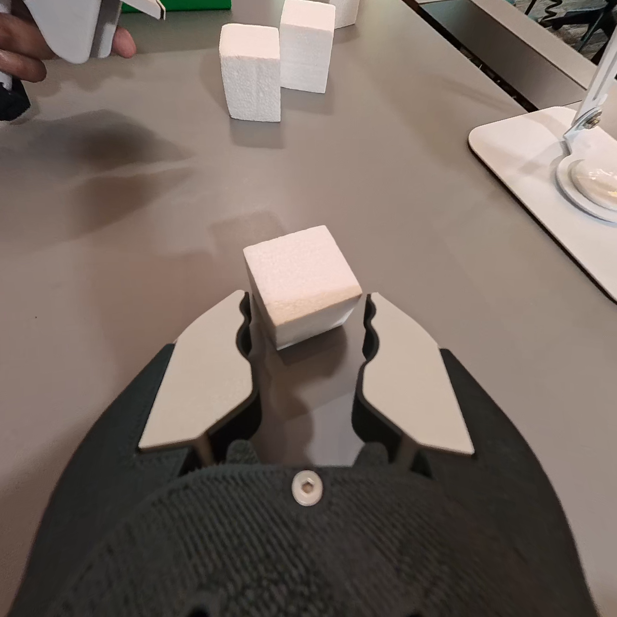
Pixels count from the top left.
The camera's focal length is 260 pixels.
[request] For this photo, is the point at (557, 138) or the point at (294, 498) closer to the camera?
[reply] Going with the point at (294, 498).
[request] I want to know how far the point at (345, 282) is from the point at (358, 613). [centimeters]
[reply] Around 11.3 centimetres.
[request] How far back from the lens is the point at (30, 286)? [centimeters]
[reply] Maybe 16.9 centimetres.
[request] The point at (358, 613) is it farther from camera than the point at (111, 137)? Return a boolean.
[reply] False
